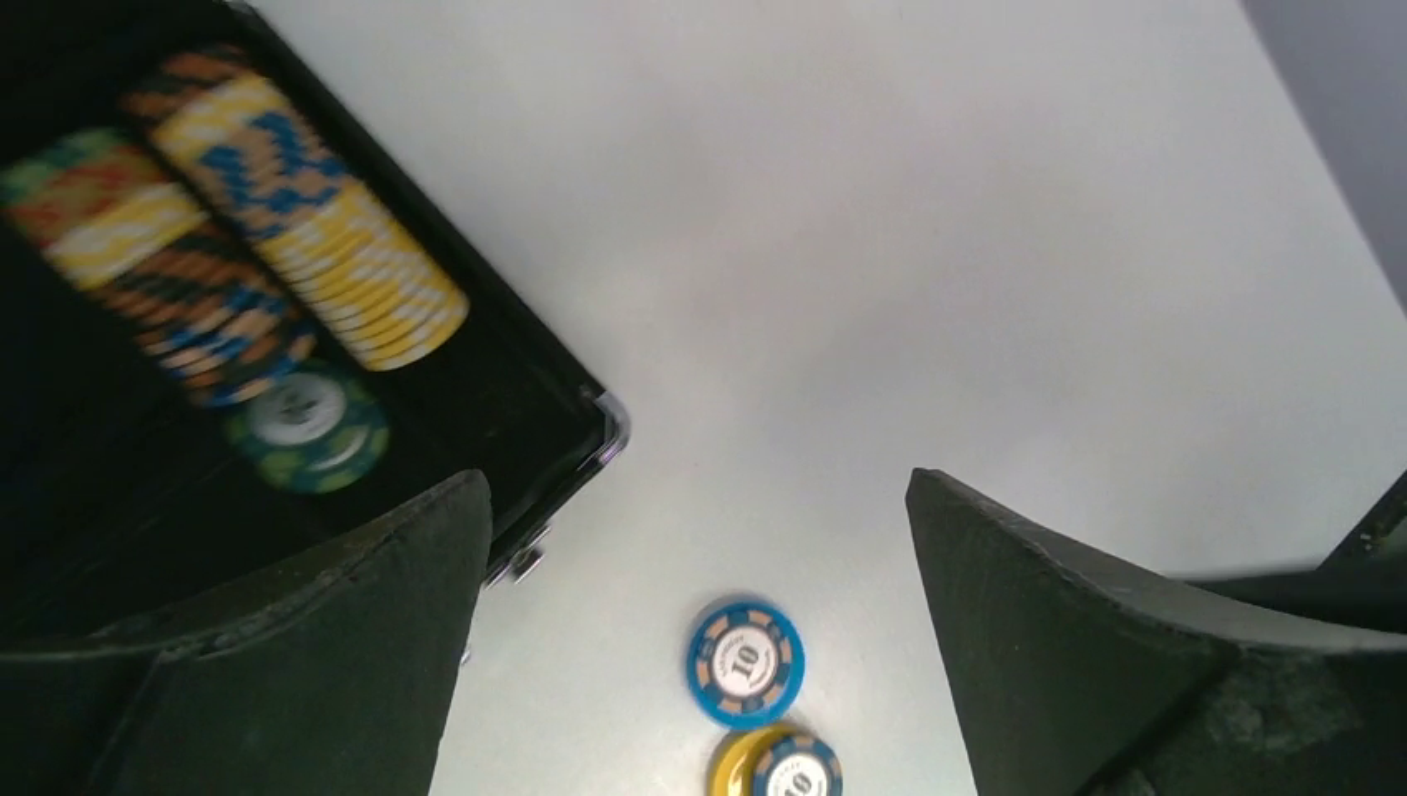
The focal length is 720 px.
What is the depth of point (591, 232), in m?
0.29
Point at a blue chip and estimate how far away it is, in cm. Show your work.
Pixel: (745, 667)
Edges: (717, 721), (774, 607)
Span in the image = sqrt((774 - 717)**2 + (721 - 607)**2) = 127 px
Physical span ~ 4.9 cm
Distance = focal length * physical span / span in the image = 720 * 4.9 / 127 = 27.8 cm
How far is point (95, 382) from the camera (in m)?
0.23
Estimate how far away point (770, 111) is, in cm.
32.2
